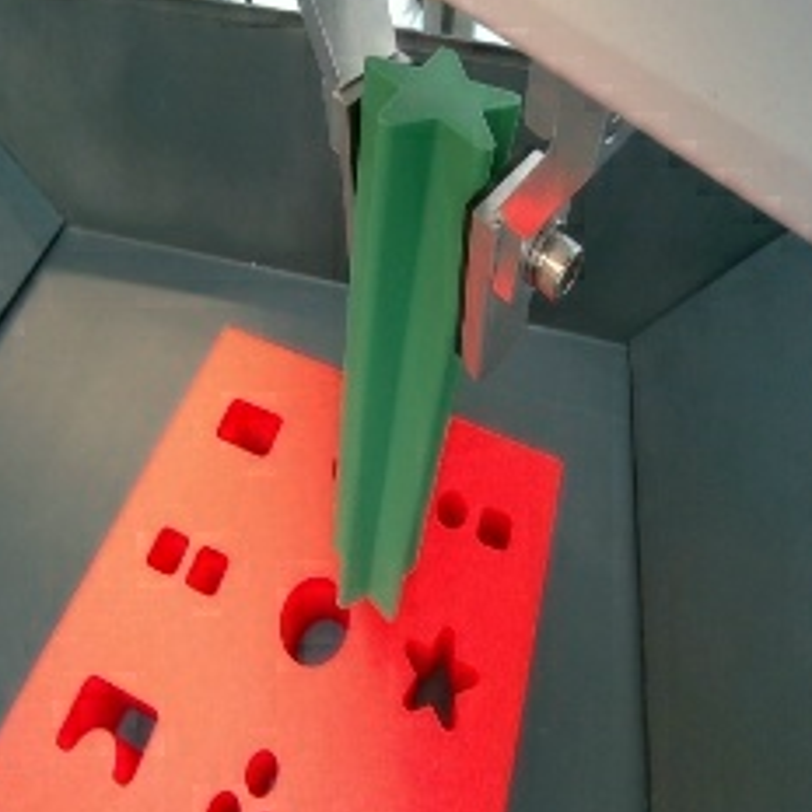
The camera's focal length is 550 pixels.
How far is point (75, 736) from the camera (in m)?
0.263
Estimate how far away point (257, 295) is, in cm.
45.1
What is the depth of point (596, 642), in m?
0.330
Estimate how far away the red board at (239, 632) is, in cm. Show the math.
Real size ≈ 22.9 cm
Edges: (89, 572), (515, 742)
Apparent size = sqrt((515 - 89)^2 + (742 - 572)^2) = 459 px
Depth = focal length * real size / apparent size = 550 * 22.9 / 459 = 27.4 cm
